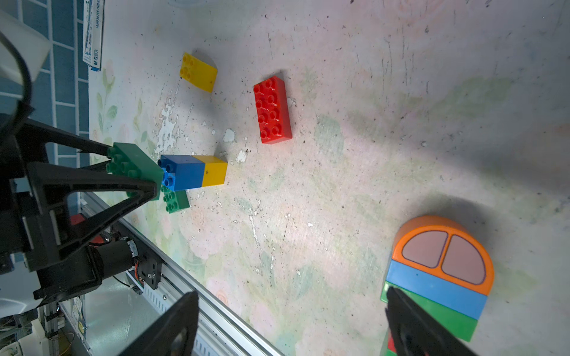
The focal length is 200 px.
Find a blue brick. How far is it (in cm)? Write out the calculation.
Pixel: (434, 288)
Edge pixels: (430, 300), (439, 278)
Span in pixels = √((439 − 430)² + (300 − 278)²) = 24 px
Real span ≈ 1.8 cm
Depth = focal length × real span / span in pixels = 200 × 1.8 / 24 = 15.0 cm
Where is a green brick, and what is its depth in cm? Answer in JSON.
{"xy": [458, 323], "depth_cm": 15.1}
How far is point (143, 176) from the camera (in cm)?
18.1
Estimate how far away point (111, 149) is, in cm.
20.5
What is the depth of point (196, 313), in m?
0.09
